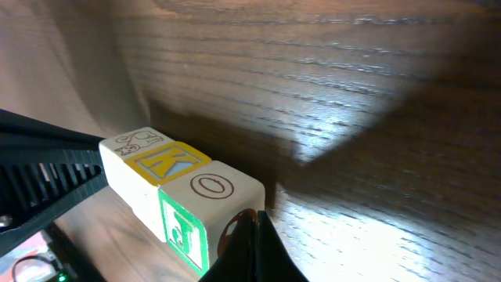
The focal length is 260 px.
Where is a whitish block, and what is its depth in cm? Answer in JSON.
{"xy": [206, 198], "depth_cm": 9.2}
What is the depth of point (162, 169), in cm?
10.9
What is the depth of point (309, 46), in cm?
7.8
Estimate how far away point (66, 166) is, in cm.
13.9
